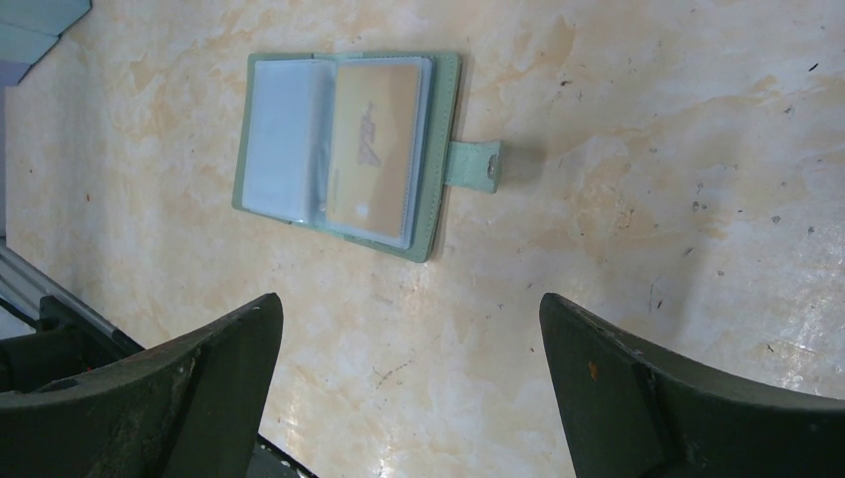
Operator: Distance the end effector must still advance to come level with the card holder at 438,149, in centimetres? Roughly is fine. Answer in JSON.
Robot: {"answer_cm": 9}
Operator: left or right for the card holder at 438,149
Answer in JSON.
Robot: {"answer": "right"}
